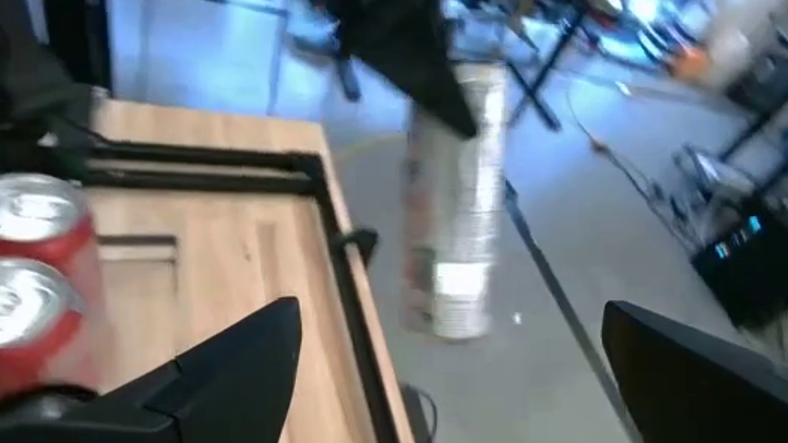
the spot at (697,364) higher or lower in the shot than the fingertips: lower
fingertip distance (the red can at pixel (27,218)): 0.30 m
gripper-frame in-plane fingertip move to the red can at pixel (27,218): left 0.24 m, down 0.04 m
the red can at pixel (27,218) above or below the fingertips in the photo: above
